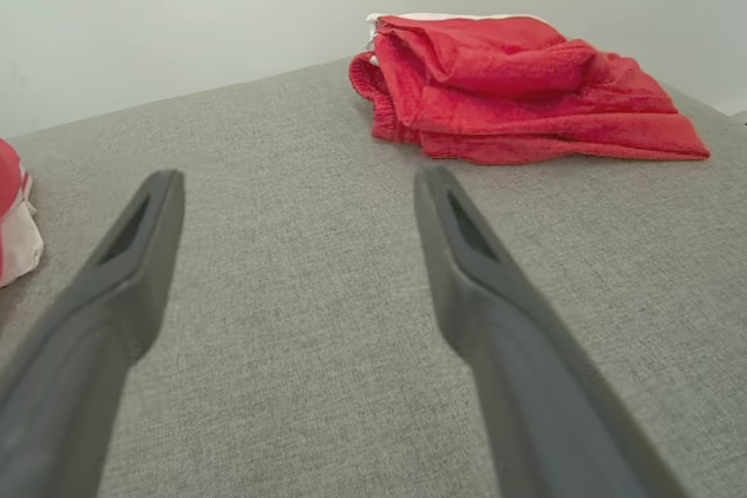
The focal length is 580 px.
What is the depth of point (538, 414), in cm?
6.7
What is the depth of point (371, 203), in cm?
29.2
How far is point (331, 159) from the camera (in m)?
0.33
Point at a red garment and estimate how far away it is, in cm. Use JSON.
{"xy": [489, 91], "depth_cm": 29.5}
